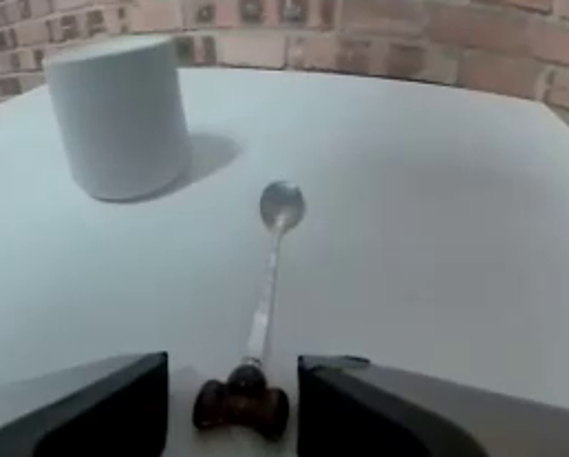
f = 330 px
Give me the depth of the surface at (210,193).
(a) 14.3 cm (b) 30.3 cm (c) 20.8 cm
c
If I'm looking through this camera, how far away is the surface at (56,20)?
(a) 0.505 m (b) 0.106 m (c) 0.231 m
a
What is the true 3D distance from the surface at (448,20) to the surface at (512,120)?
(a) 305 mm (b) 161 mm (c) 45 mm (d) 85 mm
b
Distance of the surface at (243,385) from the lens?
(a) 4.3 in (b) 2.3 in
a
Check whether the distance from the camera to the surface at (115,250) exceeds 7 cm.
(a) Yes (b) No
a
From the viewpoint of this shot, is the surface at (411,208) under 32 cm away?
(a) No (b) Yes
b
